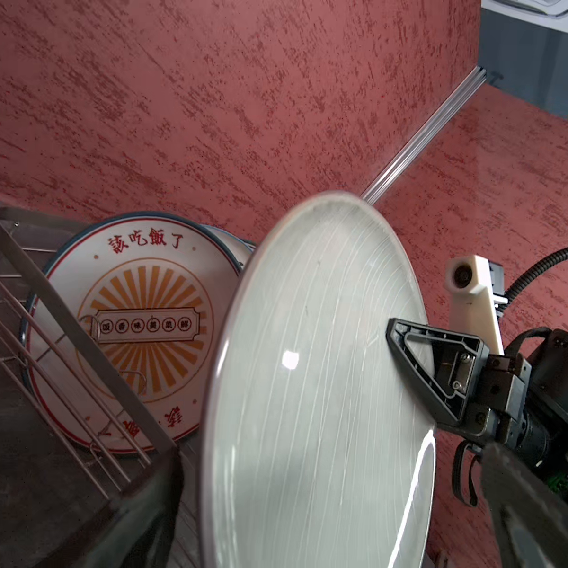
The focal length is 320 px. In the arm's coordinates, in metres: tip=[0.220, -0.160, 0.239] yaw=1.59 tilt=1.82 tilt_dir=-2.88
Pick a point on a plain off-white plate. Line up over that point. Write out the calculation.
Plain off-white plate: pixel (318, 466)
Going straight down, the gripper lands at: (252, 546)
Gap right in the picture: about 0.015 m
Gap up in the picture: about 0.037 m
Picture right, in the arm's axes = (cos(yaw), sin(yaw)) = (cos(1.59), sin(1.59)) = (-0.019, 1.000)
Picture up, in the arm's axes = (-sin(yaw), cos(yaw)) = (-1.000, -0.019)
Move = gap right * picture right + gap up * picture up = 0.015 * (-0.019, 1.000) + 0.037 * (-1.000, -0.019) = (-0.037, 0.014) m
Goal = tip + move = (0.220, -0.160) + (-0.037, 0.014) = (0.183, -0.146) m
Distance to move = sqrt((-0.037)^2 + 0.014^2) = 0.040 m
Already lined up (within 0.02 m)? 0.040 >= 0.02, so no
